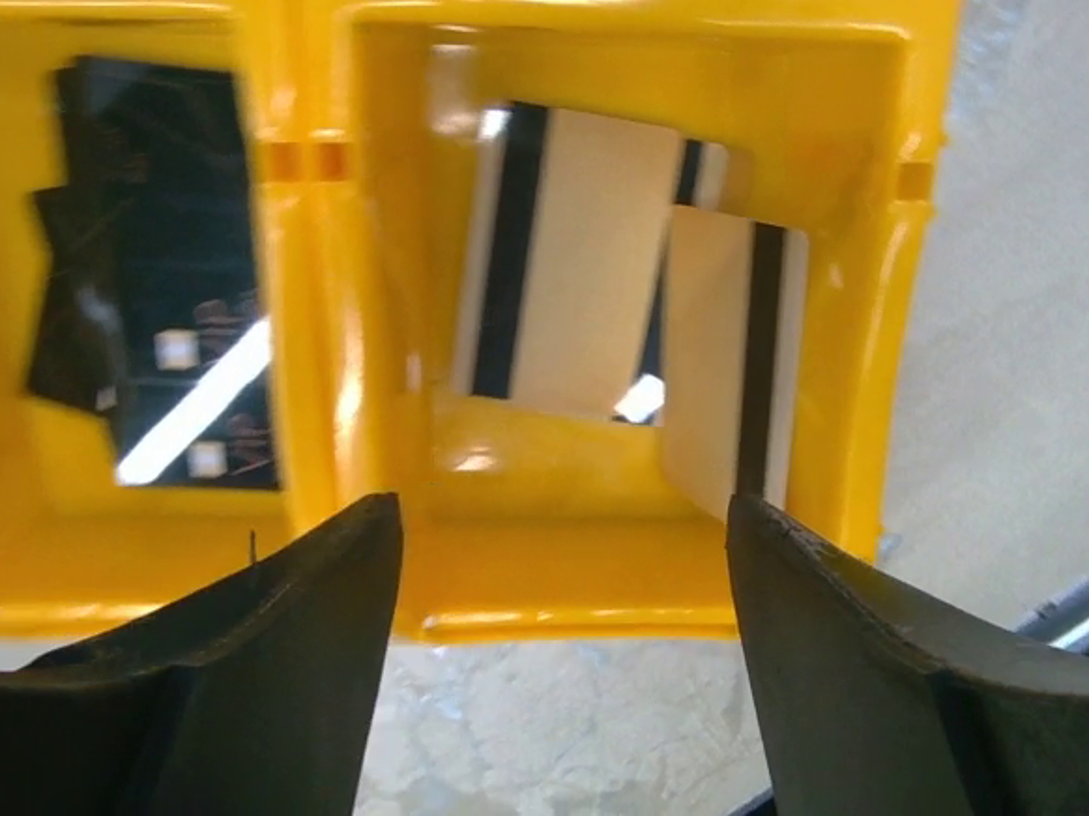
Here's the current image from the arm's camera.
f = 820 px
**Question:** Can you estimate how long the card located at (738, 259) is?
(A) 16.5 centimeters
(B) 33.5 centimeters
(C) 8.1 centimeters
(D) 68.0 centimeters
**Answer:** C

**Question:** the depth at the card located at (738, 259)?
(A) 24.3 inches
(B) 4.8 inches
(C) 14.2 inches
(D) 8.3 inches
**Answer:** D

